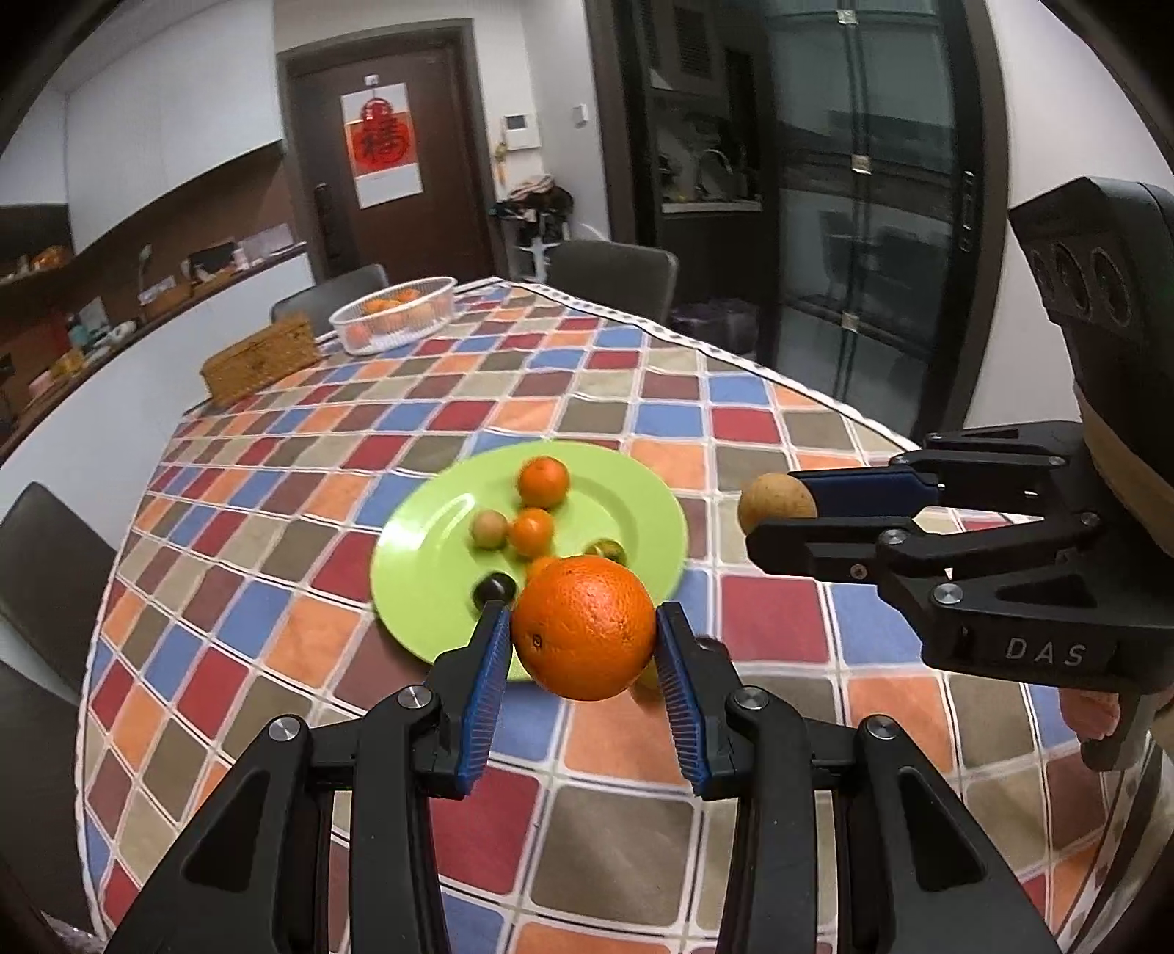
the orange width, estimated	37 mm.
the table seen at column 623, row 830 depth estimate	171 mm.
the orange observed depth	105 mm.
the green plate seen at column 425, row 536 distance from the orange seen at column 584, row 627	247 mm.
